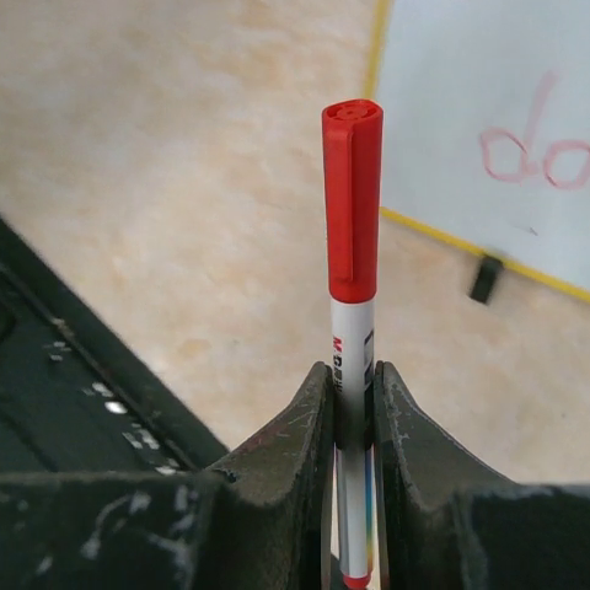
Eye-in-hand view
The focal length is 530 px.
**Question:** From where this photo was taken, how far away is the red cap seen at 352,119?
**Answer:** 10.1 cm

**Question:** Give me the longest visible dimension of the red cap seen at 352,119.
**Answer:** 4.3 cm

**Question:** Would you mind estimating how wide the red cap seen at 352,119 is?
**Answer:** 1.1 cm

